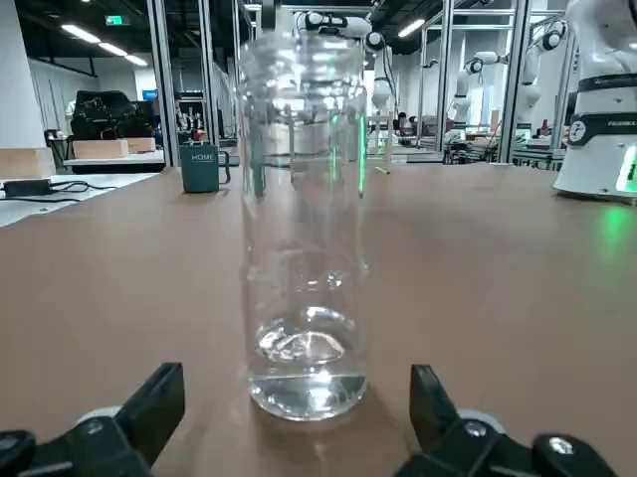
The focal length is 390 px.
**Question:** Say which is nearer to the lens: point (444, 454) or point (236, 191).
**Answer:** Point (444, 454)

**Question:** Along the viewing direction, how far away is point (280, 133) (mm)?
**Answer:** Approx. 149 millimeters

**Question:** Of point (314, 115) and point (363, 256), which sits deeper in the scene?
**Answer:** Point (363, 256)

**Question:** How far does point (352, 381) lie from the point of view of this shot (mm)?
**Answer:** Approx. 186 millimeters

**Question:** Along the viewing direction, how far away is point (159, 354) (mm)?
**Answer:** Approx. 234 millimeters

